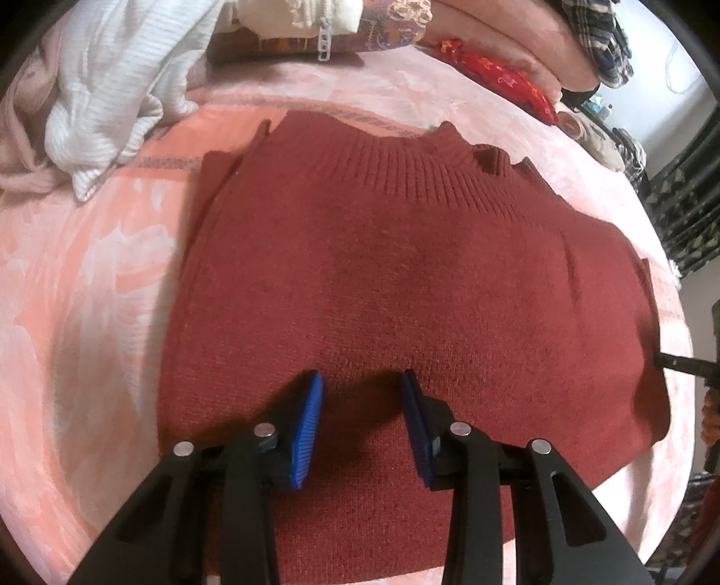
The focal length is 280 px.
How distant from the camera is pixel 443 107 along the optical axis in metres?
0.270

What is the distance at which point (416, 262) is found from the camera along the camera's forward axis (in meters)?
0.140

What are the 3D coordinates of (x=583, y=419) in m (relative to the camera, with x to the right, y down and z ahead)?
(0.153, 0.078, 0.128)

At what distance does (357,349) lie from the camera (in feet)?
0.391

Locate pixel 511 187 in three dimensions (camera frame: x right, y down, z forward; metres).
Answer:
(0.133, -0.102, 0.198)

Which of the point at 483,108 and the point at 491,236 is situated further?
the point at 483,108

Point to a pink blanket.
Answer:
(90,293)

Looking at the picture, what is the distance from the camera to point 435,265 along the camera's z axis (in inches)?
5.54

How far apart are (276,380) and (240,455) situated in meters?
0.046

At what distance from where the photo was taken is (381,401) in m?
0.114

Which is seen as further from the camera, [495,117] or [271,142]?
[495,117]

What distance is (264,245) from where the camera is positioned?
0.125 m

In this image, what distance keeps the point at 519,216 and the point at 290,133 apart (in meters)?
0.174

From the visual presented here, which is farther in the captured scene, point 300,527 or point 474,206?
point 474,206

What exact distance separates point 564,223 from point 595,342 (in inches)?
4.58

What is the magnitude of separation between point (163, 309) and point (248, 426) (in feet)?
0.282

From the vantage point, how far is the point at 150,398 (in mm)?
108

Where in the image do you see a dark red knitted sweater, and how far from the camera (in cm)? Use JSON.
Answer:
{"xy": [405, 269], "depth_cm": 13.8}

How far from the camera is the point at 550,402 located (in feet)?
0.415
